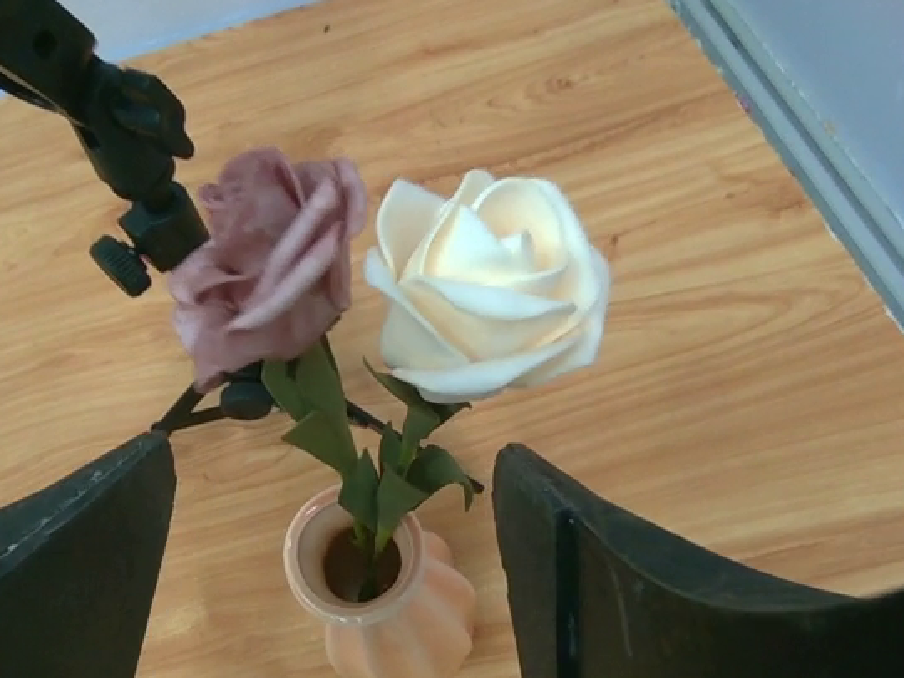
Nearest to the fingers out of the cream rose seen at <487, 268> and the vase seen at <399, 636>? The cream rose
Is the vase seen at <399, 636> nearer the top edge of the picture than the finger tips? No
